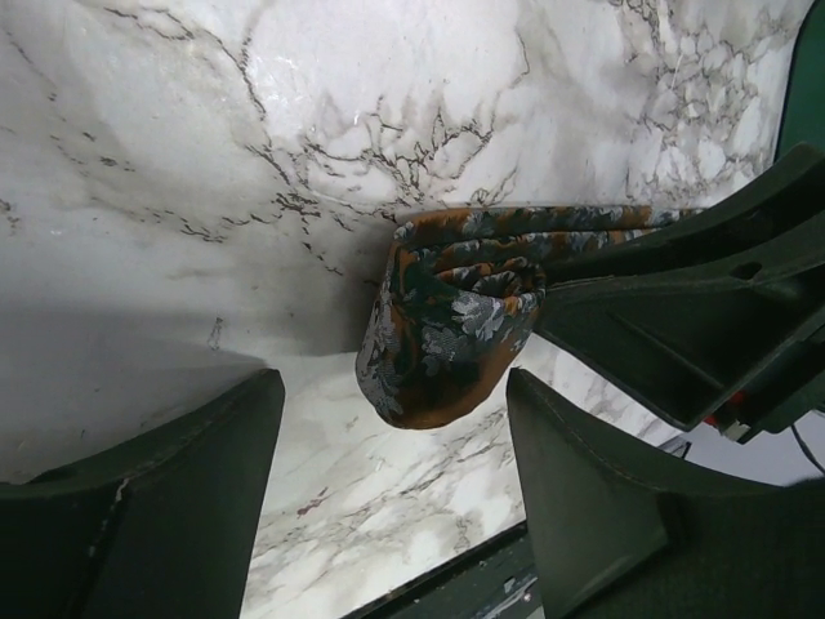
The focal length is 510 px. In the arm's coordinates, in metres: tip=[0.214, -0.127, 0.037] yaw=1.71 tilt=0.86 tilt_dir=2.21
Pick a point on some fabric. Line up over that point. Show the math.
Fabric: pixel (473, 312)
Going straight down, the gripper lands at: (393, 379)
Error right in the image: about 0.009 m
Error up in the image: about 0.027 m
Image right, in the arm's axes = (cos(yaw), sin(yaw)) = (cos(1.71), sin(1.71)) = (-0.139, 0.990)
Image up, in the arm's axes = (-sin(yaw), cos(yaw)) = (-0.990, -0.139)
Move = error right * image right + error up * image up = 0.009 * (-0.139, 0.990) + 0.027 * (-0.990, -0.139) = (-0.028, 0.005) m
Goal = tip + move = (0.214, -0.127) + (-0.028, 0.005) = (0.186, -0.122) m
Length of the move = sqrt((-0.028)^2 + 0.005^2) = 0.028 m
Lined up to begin with (within 0.02 m)? 0.028 >= 0.02, so no
